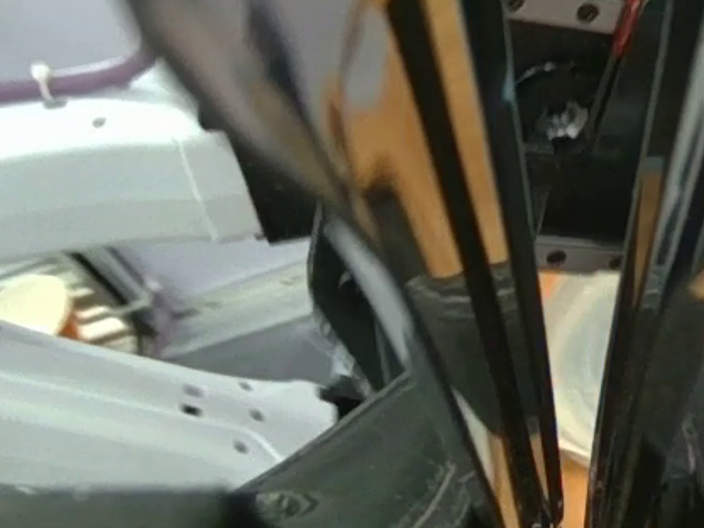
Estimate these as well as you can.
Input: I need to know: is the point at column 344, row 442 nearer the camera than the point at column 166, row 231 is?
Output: yes
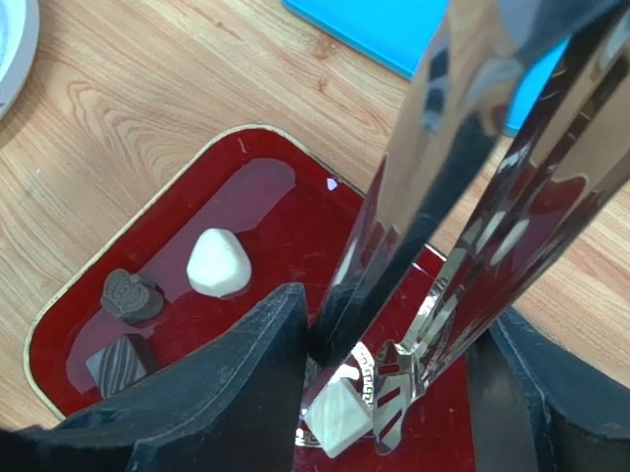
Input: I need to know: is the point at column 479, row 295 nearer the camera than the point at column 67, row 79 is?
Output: yes
